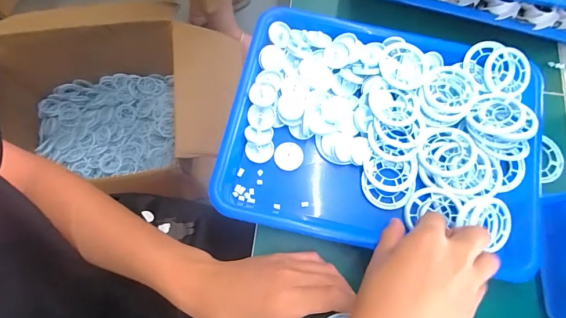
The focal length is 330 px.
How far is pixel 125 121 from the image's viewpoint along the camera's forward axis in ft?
3.361

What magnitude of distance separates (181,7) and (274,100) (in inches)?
30.75

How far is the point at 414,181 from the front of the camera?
353mm

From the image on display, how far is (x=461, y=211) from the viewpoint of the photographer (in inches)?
13.20

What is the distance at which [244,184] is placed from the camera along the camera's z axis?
0.363 m

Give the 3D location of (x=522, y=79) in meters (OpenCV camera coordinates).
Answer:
(0.275, -0.091, 0.376)

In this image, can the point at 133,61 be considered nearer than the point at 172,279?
No

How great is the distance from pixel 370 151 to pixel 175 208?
0.353 meters

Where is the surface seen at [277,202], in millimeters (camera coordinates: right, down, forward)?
(-6, 46, 357)

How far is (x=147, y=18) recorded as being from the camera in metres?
0.803

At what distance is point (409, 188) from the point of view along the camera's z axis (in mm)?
353

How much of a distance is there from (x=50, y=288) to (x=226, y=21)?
42.41 inches

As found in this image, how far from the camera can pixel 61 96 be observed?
103.9 centimetres

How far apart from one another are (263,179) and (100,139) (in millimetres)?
842

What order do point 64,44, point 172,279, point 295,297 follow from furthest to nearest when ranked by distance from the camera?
point 64,44 → point 172,279 → point 295,297

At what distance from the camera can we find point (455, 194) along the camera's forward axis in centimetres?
34.0

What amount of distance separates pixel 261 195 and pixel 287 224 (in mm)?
47

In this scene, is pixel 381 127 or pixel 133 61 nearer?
pixel 381 127

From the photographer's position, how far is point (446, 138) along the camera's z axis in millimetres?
359

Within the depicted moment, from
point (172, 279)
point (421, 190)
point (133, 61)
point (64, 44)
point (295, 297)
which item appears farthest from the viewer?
point (133, 61)

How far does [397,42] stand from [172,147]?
787 millimetres

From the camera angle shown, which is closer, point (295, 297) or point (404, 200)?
point (295, 297)

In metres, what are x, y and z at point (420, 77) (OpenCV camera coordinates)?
(0.156, -0.092, 0.373)
